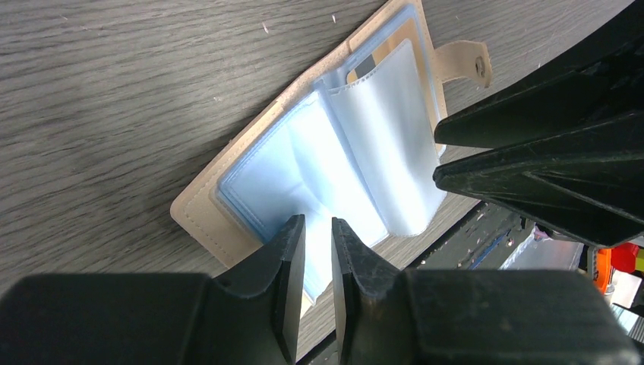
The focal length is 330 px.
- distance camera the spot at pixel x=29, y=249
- 9.6 cm
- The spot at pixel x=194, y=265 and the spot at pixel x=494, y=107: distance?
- 14.9 cm
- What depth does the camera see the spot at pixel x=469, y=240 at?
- 30.4 cm
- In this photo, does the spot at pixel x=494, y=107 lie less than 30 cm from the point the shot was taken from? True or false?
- true
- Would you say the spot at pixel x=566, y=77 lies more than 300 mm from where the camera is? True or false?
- false
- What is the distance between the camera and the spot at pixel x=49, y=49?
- 8.7 cm
